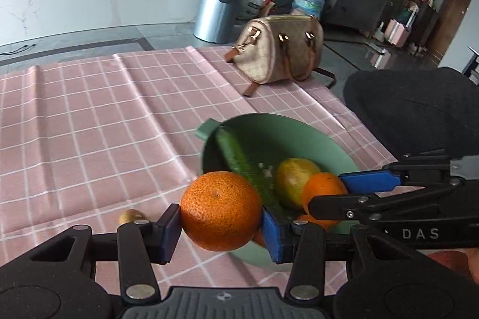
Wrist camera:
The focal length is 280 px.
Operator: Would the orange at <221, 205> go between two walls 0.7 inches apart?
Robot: no
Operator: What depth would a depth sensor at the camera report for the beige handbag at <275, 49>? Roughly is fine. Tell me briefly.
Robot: Depth: 20 inches.
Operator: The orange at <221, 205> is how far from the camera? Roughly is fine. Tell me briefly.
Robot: 5 inches or so.
